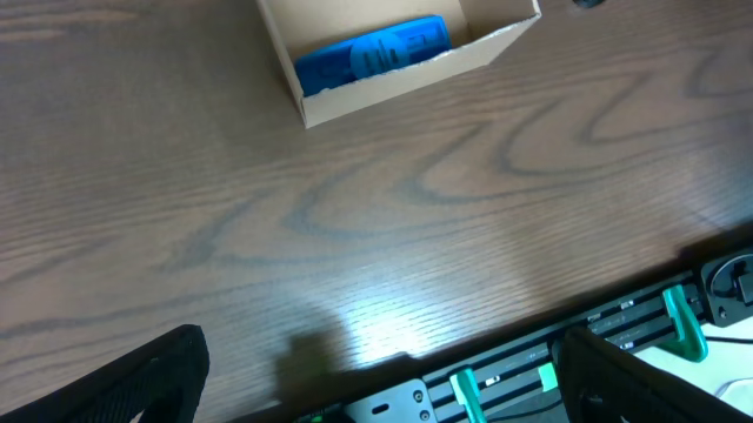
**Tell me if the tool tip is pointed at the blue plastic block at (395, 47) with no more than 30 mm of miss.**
No.

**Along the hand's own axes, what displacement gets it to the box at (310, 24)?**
65 mm left, then 74 mm up, then 326 mm forward.

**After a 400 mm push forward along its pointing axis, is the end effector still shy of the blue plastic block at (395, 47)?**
No.

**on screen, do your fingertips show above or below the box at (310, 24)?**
Below.

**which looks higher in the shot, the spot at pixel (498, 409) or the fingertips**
The fingertips.

